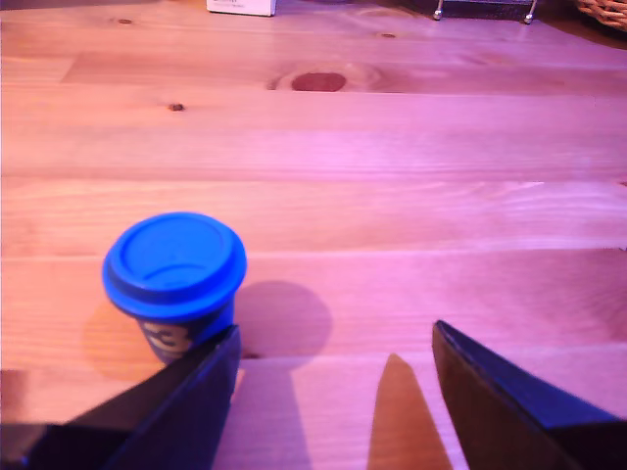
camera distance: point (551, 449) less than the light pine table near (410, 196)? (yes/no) Yes.
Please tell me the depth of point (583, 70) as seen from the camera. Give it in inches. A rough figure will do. 13 in from the camera.
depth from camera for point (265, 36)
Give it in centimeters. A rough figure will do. Depth: 33 cm.
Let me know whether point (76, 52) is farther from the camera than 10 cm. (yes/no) Yes.
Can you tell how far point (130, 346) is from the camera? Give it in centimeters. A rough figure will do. 14 cm, roughly.
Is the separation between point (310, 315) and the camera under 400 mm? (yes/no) Yes.
